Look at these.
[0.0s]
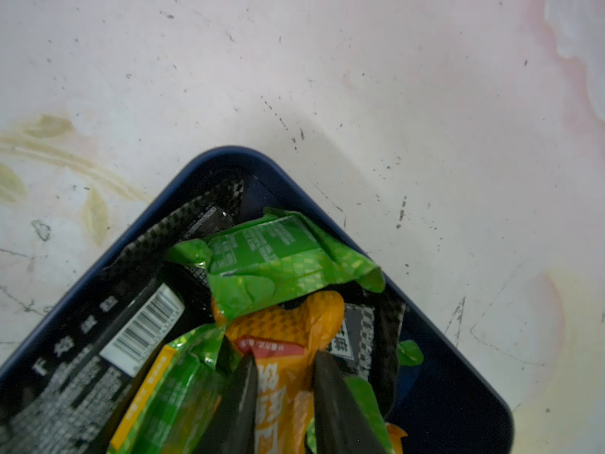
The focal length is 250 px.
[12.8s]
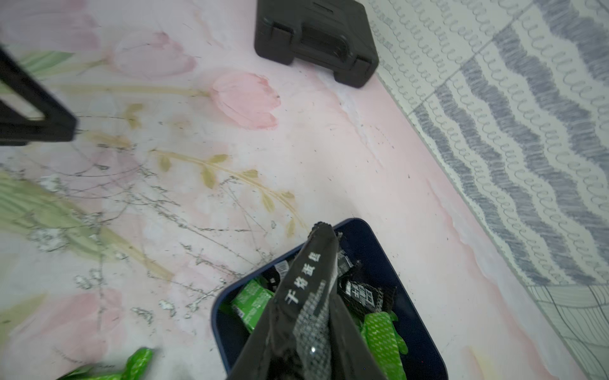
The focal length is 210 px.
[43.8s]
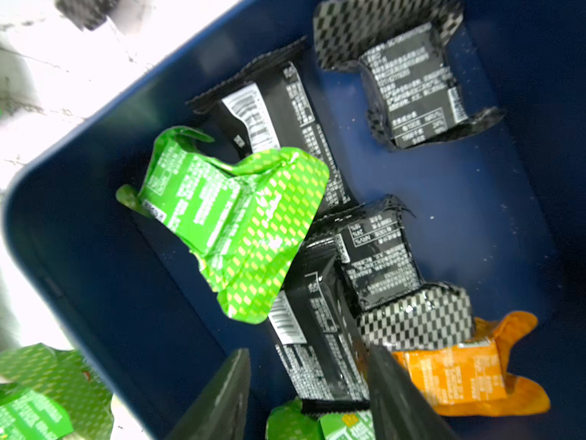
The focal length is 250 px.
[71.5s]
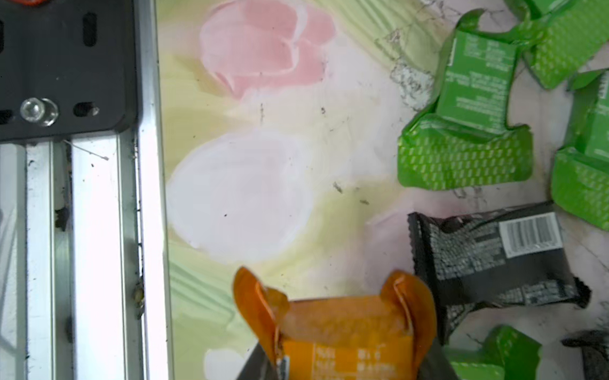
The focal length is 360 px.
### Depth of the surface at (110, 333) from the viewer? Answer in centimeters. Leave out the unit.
17.5

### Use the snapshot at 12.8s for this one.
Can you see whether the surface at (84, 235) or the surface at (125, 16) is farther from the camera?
surface at (125, 16)

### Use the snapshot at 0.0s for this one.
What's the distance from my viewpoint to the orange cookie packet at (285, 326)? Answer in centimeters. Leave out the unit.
9.4

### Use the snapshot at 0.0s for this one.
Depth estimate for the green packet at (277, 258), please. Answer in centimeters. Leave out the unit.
8.9

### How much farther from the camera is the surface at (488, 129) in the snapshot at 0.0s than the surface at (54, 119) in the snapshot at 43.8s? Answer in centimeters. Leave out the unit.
6.2

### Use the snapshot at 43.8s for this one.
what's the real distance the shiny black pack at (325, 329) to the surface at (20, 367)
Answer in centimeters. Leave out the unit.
14.1

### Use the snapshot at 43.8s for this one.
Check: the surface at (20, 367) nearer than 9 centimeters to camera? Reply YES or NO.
NO.

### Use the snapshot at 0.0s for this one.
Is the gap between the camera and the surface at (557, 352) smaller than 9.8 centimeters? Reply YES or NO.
NO.

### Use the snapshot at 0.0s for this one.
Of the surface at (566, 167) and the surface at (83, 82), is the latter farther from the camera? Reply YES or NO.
NO.

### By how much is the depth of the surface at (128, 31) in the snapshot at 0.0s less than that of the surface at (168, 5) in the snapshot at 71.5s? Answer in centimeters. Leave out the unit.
6.2

